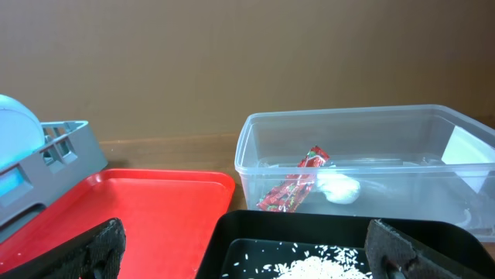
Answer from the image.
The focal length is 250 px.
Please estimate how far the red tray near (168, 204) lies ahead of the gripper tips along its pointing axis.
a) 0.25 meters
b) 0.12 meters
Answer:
a
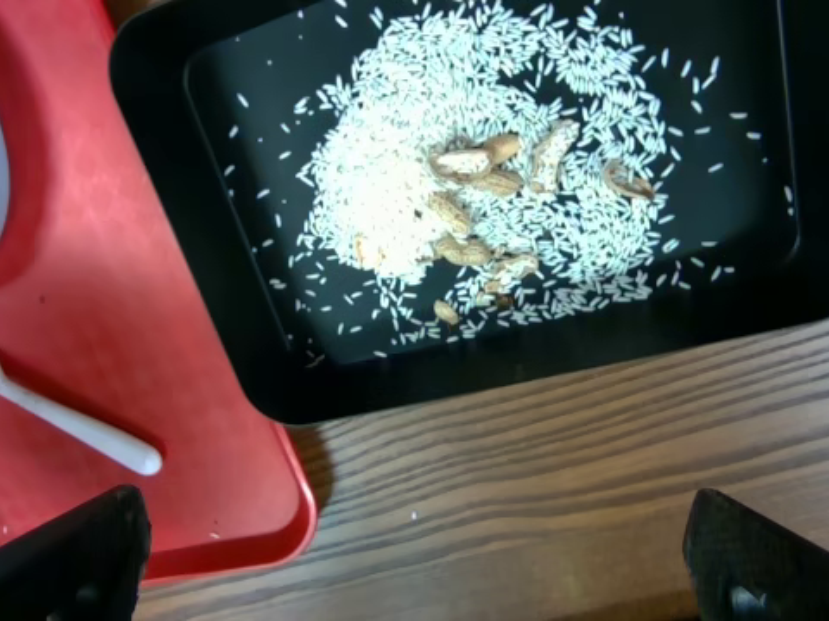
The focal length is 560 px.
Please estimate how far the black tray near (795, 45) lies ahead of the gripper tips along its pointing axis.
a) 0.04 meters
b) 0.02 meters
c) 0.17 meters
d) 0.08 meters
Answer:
c
